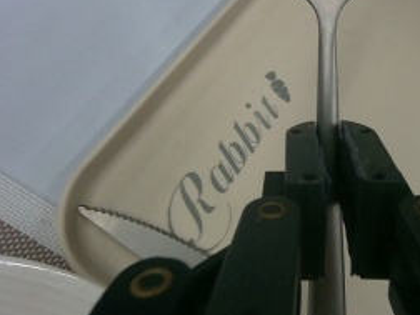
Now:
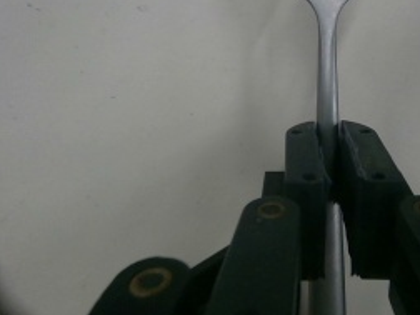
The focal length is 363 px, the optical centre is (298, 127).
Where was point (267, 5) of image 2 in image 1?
[408, 144]
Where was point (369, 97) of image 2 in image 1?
out of view
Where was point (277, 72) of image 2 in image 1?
[417, 186]
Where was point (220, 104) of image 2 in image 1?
hidden
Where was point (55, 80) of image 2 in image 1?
hidden
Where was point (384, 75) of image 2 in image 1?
out of view
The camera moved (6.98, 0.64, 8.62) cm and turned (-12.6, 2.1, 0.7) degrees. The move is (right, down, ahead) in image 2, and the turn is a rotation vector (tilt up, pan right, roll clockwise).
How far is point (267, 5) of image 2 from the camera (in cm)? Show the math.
Match in image 1: (408, 144)
Lens distortion: small
Corrected for the turn = (408, 144) rotated by (12.6, -2.1, -0.7) degrees = (395, 62)
Disparity in x = 395 - 267 = 128 px
Pixels from centre = 395 - 298 = 97 px
Depth = (focal length * move right - pixels from centre * move ahead) / disparity = (363 * 6.98 - 97 * 8.62) / 128 = (2533.74 - 836.14) / 128 = 1697.6 / 128 = 13.3 cm
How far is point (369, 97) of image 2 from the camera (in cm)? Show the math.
Match in image 1: out of view, so can't triangulate
Depth ~ 14.3 cm
